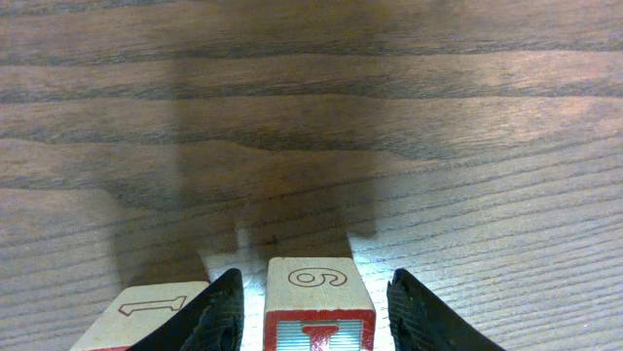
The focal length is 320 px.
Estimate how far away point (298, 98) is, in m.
0.098
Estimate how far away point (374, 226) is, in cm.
10.9
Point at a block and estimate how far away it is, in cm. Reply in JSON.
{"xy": [318, 307], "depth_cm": 8.2}
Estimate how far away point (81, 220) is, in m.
0.100
